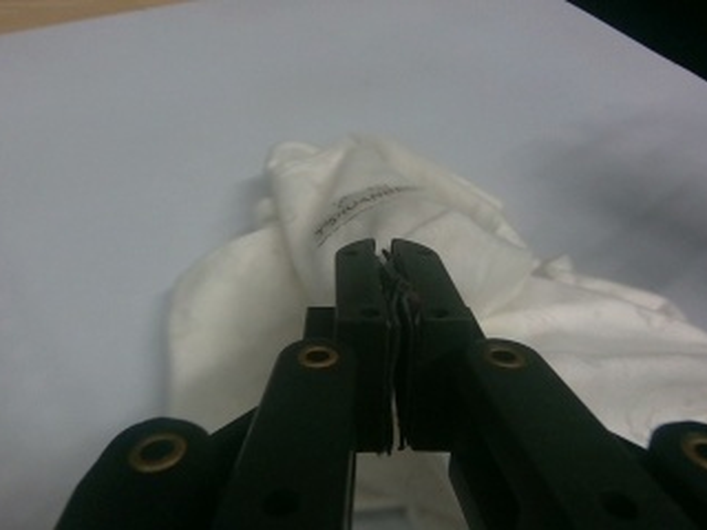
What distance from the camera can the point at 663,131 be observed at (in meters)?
0.38

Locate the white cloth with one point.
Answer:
[389, 204]

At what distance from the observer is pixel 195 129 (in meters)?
0.28

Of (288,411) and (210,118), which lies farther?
(210,118)

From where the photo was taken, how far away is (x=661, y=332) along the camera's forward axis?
19.9cm

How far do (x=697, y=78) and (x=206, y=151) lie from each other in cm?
44.6

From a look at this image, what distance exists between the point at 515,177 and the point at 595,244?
6.2 centimetres

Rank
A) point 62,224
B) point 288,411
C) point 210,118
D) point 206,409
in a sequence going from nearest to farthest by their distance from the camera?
point 288,411
point 206,409
point 62,224
point 210,118

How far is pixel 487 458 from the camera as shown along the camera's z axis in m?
0.07

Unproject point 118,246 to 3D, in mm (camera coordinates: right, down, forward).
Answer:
(-111, -9, 221)

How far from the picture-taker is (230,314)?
18.3 centimetres

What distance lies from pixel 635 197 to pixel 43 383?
344 millimetres

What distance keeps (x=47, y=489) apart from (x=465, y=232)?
17.6 cm

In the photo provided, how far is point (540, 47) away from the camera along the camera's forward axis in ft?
1.39

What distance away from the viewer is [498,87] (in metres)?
0.37

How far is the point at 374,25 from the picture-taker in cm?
39.8

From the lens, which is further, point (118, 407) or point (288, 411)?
point (118, 407)

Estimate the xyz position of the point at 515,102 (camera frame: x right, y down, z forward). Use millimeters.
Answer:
(120, -121, 359)
